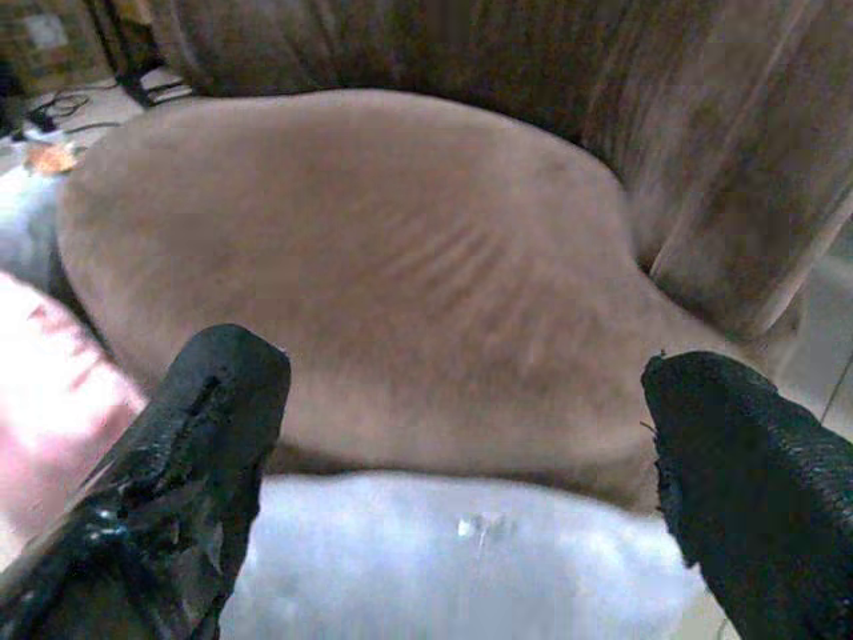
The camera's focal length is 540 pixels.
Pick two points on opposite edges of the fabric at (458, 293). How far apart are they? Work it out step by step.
Real size ≈ 53.6 cm
Edge pixels: (61, 252), (696, 319)
Apparent size = sqrt((696 - 61)^2 + (319 - 252)^2) = 639 px
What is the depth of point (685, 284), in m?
0.390
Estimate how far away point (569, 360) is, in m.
0.357
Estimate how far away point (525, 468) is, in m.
0.330
